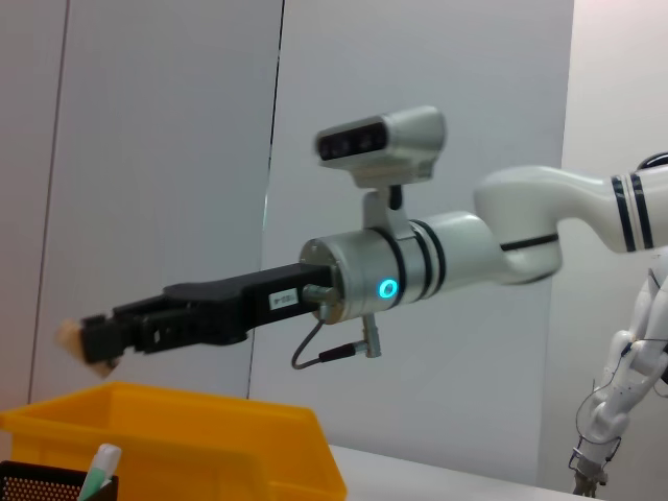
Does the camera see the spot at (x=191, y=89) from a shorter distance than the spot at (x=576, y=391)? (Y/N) Y
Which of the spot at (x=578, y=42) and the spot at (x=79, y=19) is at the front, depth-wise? spot at (x=79, y=19)
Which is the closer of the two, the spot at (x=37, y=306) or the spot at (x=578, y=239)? spot at (x=37, y=306)
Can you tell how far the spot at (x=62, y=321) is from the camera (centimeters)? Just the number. 58.0
